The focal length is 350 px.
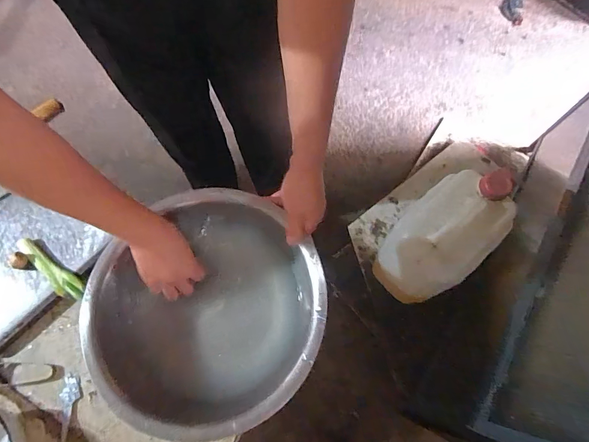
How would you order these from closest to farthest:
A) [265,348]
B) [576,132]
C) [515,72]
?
1. [265,348]
2. [576,132]
3. [515,72]

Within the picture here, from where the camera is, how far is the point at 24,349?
0.535 metres

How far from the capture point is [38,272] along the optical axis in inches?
22.41

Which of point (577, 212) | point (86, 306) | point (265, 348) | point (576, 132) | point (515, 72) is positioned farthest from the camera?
point (515, 72)

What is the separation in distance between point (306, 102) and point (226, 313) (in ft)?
1.092

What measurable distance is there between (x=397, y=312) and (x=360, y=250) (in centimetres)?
21.2

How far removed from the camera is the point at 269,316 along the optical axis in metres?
0.532

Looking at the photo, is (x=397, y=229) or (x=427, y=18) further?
(x=427, y=18)

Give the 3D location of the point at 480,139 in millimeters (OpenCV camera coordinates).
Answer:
(653, -287, 1244)

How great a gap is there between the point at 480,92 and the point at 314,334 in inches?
52.23

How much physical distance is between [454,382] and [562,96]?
1127 millimetres

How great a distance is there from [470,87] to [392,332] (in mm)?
1006

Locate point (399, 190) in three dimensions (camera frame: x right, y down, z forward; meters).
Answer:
(0.352, -0.104, 1.182)

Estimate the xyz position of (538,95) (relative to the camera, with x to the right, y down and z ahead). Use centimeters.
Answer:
(92.1, -47.6, 133.8)

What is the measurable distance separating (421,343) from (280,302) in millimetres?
561

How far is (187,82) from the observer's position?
0.663 metres

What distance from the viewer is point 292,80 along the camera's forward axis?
39.6 cm

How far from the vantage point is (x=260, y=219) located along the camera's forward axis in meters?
0.537

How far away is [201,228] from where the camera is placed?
0.539 metres

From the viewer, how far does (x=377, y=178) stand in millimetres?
1222

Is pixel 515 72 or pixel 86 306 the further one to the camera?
pixel 515 72

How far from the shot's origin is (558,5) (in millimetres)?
1456
